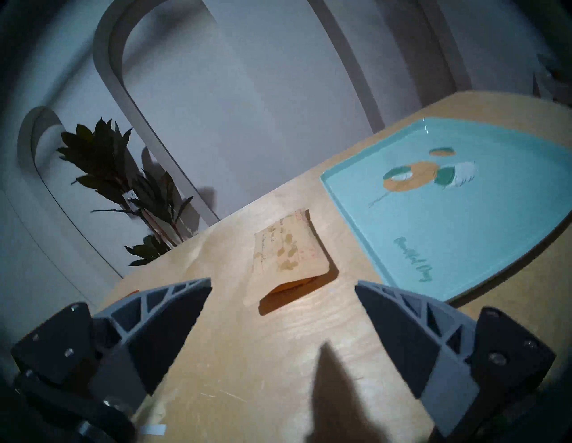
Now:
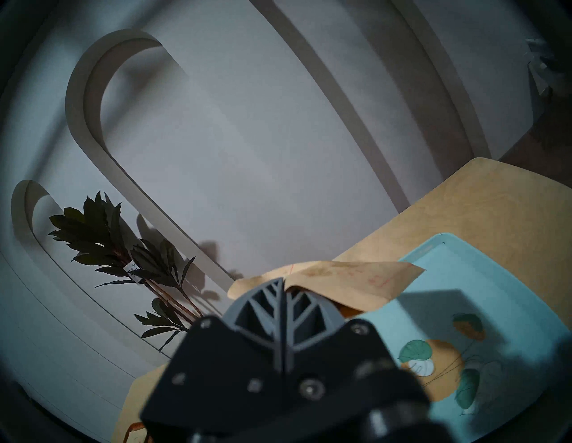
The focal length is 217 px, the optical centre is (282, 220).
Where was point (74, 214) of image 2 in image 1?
[84, 134]
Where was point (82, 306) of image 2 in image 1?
[71, 240]
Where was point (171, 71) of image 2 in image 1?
[200, 15]
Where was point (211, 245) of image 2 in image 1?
[209, 192]
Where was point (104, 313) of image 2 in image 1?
[92, 250]
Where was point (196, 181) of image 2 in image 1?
[204, 124]
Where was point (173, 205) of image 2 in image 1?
[179, 146]
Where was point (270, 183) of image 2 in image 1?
[275, 137]
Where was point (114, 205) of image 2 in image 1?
[123, 133]
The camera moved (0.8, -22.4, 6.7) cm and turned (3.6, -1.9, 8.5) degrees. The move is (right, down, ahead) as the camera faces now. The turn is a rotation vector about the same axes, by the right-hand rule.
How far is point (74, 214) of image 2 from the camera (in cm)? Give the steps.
In image 1: (84, 134)
Lens distortion: too large to triangulate
Estimated depth ≈ 97.9 cm
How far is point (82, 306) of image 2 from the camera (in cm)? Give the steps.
In image 1: (71, 240)
Lens distortion: too large to triangulate
Estimated depth ≈ 167.1 cm
